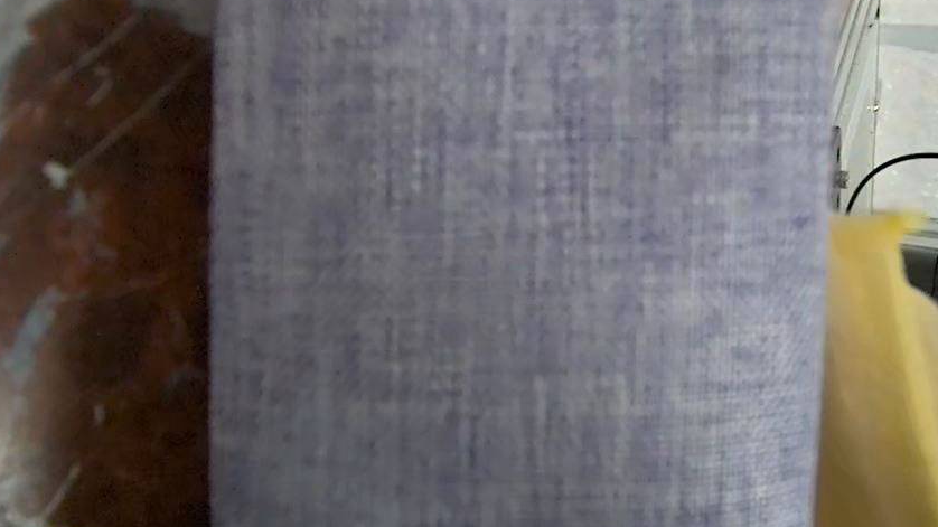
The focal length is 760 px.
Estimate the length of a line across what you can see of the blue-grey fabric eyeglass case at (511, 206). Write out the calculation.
True size: about 6.1 cm
Endpoints: (213, 200), (828, 213)
Size in pixels = sqrt((828 - 213)^2 + (213 - 200)^2) = 615 px
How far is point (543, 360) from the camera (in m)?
0.068
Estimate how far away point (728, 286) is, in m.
0.070
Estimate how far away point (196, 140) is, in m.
0.087
